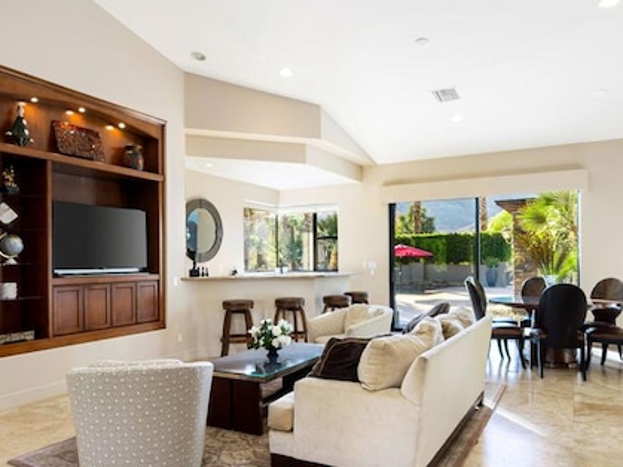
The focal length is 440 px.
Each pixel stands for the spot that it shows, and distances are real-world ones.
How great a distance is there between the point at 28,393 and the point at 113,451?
2.58 m

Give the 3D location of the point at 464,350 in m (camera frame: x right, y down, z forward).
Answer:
(1.05, 0.80, 2.87)

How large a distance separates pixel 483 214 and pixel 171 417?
6004mm

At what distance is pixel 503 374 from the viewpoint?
4703 mm

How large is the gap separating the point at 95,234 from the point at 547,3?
17.1ft

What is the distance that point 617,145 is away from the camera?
5.90 metres

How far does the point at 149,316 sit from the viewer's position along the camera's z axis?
5.72 m

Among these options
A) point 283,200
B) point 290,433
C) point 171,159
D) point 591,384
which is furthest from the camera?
point 283,200

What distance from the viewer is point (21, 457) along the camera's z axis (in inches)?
125

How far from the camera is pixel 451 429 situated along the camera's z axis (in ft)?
9.05

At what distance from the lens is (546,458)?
2640 millimetres

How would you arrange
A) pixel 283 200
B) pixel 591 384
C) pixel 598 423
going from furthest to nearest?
pixel 283 200
pixel 591 384
pixel 598 423

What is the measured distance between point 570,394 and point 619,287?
7.61ft

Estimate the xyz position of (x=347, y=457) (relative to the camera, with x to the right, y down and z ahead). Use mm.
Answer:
(202, 1237, 2363)

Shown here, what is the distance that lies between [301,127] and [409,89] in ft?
5.12

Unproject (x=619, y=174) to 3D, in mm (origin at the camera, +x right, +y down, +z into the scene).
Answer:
(4398, -850, 5858)

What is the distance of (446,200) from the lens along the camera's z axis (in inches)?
287

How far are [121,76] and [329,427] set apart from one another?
4650mm

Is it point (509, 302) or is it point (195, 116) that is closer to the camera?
point (509, 302)

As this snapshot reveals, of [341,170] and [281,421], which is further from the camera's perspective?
[341,170]

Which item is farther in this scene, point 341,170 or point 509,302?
point 341,170

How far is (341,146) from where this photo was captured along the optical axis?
270 inches

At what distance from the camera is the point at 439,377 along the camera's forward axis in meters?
2.39
